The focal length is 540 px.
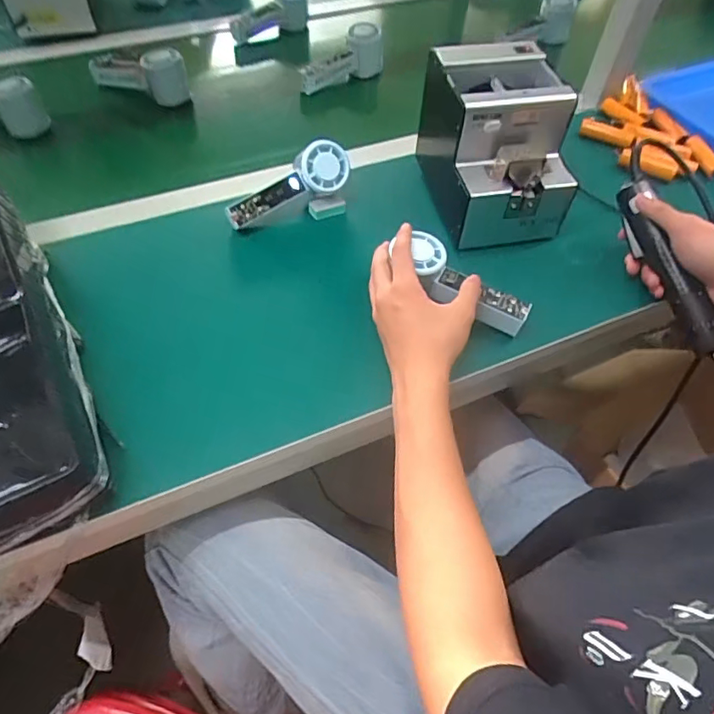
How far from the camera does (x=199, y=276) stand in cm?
61.0

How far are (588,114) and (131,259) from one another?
65.1 centimetres

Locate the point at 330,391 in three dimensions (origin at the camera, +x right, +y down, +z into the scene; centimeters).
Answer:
(-3.3, 4.3, 66.9)

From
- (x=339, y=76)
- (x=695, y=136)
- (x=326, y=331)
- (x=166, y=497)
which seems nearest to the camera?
(x=166, y=497)

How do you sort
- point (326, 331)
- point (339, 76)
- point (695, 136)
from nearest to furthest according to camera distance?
point (326, 331) < point (695, 136) < point (339, 76)

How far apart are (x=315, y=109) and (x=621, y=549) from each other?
756mm

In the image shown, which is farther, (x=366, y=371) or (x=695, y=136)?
(x=695, y=136)

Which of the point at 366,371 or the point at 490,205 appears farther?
the point at 366,371

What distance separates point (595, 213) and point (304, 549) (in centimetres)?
52.7

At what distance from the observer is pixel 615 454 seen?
121.2 centimetres

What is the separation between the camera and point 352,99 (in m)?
0.871

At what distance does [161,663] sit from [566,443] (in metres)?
0.814

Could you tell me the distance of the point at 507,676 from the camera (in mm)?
297

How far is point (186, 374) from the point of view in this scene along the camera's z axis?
65.1cm

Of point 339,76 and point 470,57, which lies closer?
point 470,57

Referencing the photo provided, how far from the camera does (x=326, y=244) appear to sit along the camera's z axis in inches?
25.20

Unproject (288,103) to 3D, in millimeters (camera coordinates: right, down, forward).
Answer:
(-106, -395, 834)

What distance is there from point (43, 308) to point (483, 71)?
51.9cm

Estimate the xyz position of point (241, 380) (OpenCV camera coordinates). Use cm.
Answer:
(-14.4, 2.9, 66.3)

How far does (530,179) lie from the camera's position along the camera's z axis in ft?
1.861

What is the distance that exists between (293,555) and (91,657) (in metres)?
0.244

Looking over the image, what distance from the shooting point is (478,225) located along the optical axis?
59.6 centimetres

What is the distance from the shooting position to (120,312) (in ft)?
2.016
